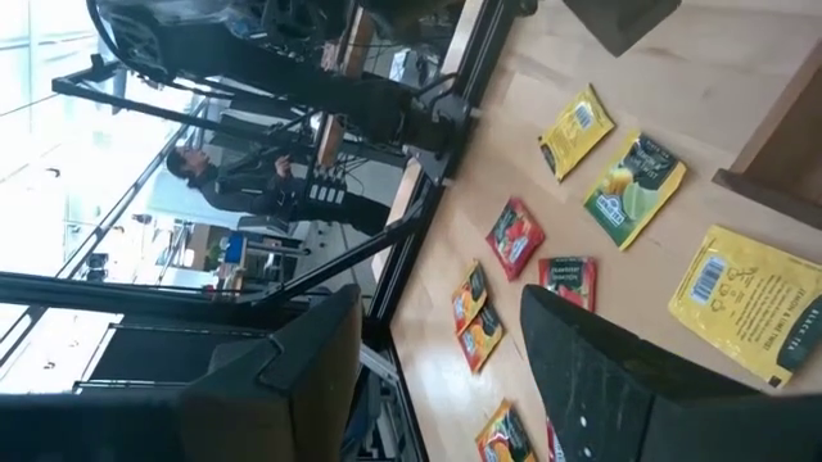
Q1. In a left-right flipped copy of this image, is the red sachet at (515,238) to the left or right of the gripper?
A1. Left

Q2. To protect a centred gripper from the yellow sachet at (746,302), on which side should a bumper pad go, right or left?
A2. Right

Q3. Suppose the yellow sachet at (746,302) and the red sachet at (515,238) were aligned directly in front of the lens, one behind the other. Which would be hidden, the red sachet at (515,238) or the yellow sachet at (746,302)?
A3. The red sachet

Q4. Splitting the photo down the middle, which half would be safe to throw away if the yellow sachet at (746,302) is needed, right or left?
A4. Left

